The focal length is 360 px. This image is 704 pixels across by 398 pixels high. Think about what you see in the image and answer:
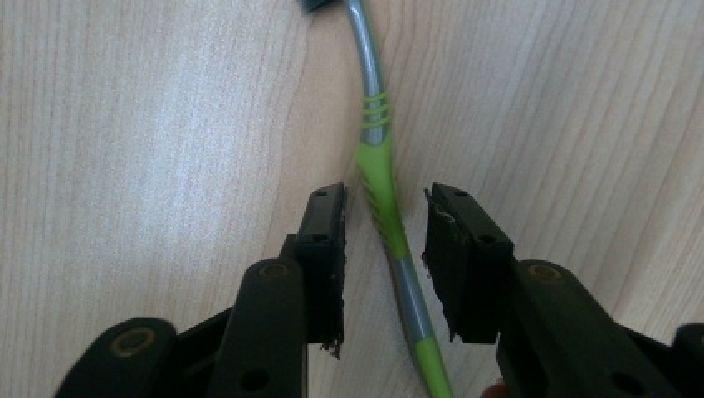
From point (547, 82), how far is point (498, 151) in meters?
0.03

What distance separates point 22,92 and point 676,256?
0.741 feet

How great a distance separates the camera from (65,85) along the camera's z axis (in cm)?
10.6

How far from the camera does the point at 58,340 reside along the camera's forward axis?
12.6cm

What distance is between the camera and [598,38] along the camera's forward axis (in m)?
0.11

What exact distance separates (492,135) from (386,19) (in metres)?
0.05

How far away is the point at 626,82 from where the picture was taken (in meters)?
0.12

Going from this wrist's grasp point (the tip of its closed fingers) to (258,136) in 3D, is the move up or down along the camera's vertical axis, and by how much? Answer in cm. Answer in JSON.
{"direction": "up", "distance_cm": 2.6}

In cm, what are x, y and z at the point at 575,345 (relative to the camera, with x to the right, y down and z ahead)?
(3.2, 2.1, 5.2)

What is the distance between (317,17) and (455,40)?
4.2 cm

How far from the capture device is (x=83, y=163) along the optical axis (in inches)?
4.39

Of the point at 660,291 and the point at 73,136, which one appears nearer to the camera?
the point at 73,136

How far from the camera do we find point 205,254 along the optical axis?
0.400ft

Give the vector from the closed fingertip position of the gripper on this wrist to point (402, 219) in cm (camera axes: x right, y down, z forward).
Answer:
(0.9, 0.1, 1.0)

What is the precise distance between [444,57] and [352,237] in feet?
0.21

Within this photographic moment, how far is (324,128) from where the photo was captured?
11.4cm

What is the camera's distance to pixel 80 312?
124 millimetres

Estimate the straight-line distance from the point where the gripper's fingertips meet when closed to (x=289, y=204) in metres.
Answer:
0.03

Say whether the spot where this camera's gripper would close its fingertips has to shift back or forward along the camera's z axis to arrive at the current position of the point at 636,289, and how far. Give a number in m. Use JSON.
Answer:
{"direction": "forward", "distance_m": 0.024}

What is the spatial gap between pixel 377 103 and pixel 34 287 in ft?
0.42

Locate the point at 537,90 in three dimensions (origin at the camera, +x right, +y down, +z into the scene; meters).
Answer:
(0.059, -0.035, 0.115)

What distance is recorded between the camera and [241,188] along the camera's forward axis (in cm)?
11.7

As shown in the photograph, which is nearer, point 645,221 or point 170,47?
point 170,47

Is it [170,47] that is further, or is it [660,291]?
[660,291]

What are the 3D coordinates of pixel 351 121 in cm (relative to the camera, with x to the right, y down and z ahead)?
(0.0, -2.4, 11.4)
